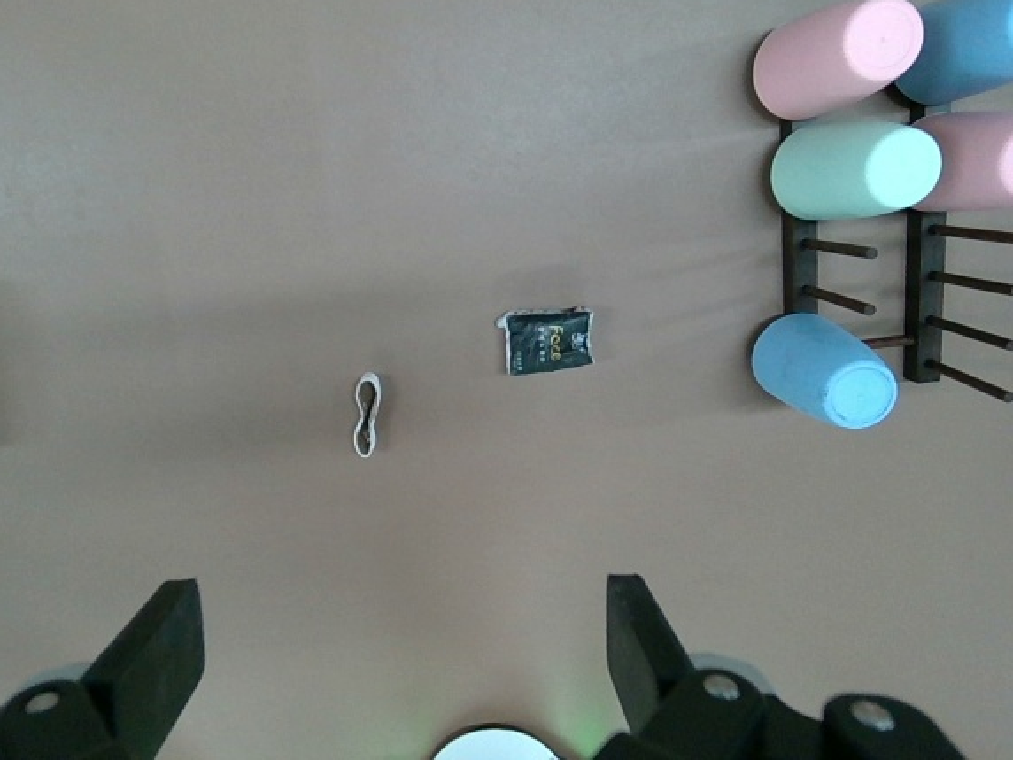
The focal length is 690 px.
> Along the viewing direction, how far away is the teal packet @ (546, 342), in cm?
58.6 cm
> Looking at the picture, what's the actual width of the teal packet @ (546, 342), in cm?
6.9 cm
